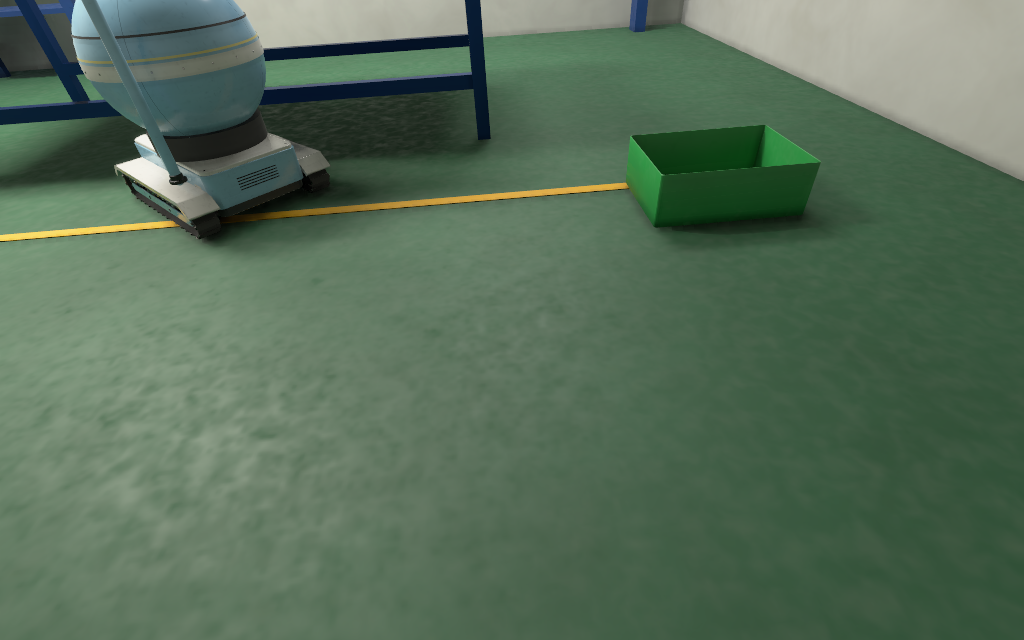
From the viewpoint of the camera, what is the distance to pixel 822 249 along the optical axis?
4.821 feet

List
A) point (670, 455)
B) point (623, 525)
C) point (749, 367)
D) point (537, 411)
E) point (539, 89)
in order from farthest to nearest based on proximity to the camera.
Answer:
point (539, 89) > point (749, 367) > point (537, 411) > point (670, 455) > point (623, 525)

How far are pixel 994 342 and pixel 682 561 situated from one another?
3.150 feet

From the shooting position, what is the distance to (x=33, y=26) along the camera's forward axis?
8.904 ft

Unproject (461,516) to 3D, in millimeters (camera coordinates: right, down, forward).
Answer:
(-88, 344, 869)

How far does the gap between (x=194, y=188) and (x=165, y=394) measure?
0.886 metres

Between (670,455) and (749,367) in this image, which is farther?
(749,367)

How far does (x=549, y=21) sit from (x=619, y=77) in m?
1.668

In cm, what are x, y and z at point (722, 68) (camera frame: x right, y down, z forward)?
(132.6, -158.4, 312.7)

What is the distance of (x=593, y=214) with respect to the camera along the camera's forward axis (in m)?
1.708

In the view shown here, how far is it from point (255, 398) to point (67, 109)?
1983 millimetres

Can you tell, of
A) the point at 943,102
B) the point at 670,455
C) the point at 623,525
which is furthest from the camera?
the point at 943,102

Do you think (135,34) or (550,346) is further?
(135,34)

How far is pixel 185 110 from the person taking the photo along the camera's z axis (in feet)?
5.137

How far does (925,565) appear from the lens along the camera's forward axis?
76.8cm

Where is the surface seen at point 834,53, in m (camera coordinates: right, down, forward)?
(1.680, -1.388, 2.587)

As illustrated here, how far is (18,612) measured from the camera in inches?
30.71

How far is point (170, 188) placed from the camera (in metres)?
1.708

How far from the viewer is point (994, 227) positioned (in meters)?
1.517

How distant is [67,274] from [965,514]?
2333 millimetres

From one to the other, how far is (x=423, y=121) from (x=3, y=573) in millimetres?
2323

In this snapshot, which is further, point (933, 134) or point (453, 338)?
point (933, 134)

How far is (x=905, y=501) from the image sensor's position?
2.790 feet
